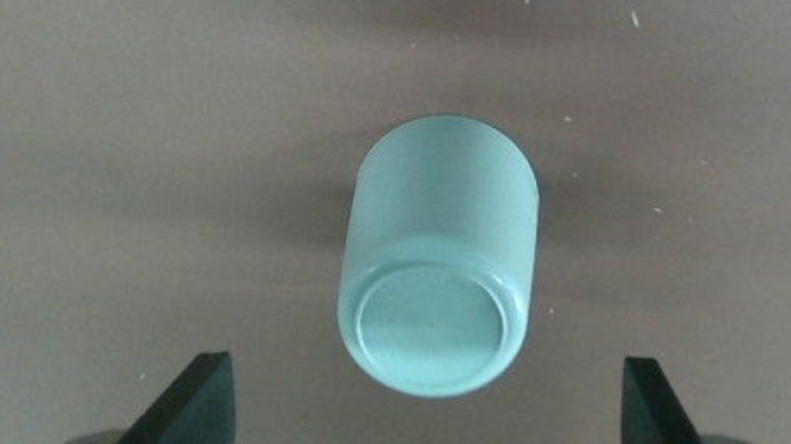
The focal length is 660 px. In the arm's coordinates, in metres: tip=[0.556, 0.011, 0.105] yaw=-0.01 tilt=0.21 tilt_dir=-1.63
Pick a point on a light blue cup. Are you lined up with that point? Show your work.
Light blue cup: at (438, 265)
Spot straight below the gripper: (441, 312)
Error right in the picture ≈ 0.000 m
Error up in the picture ≈ 0.015 m
Picture right, in the arm's axes = (cos(yaw), sin(yaw)) = (cos(-0.01), sin(-0.01)) = (1.000, -0.010)
Picture up, in the arm's axes = (-sin(yaw), cos(yaw)) = (0.010, 1.000)
Move = error right × picture right + error up × picture up = 0.000 × (1.000, -0.010) + 0.015 × (0.010, 1.000) = (0.000, 0.015) m
Goal = tip + move = (0.556, 0.011) + (0.000, 0.015) = (0.556, 0.026) m
Distance to move = √(0.000² + 0.015²) = 0.015 m
Lined up (within 0.02 m)? 0.015 < 0.02, so yes
